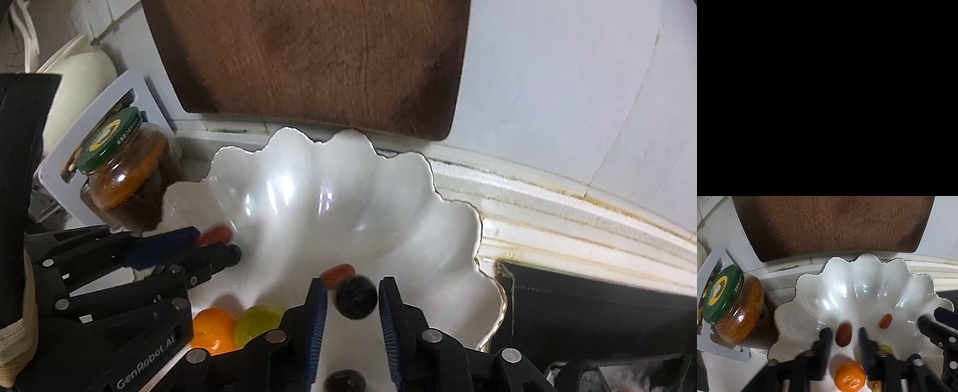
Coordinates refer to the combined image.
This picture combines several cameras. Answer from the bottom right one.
> Set the gripper width for the dark red oval fruit at pixel (843,334): how wide is it? Give it in cm.
1.7 cm
> Order the small brown fruit at pixel (875,387) and the small red tomato at pixel (885,321) by distance to the camera: which is closest?
A) the small brown fruit
B) the small red tomato
A
> I need the length of the dark red oval fruit at pixel (843,334).
A) 5.4 cm
B) 1.2 cm
C) 2.5 cm
D) 11.4 cm
C
> The big wooden cutting board at pixel (830,208) and the white shell-shaped plate at pixel (865,288): which one is nearer to the camera?
A) the big wooden cutting board
B) the white shell-shaped plate
A
